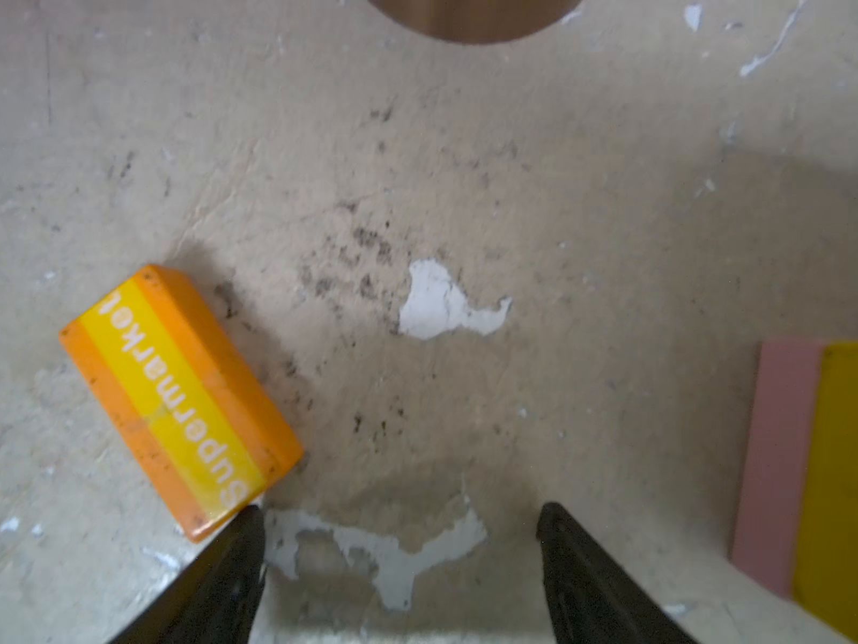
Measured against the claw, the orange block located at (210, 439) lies left.
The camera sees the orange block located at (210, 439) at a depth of 84 mm.
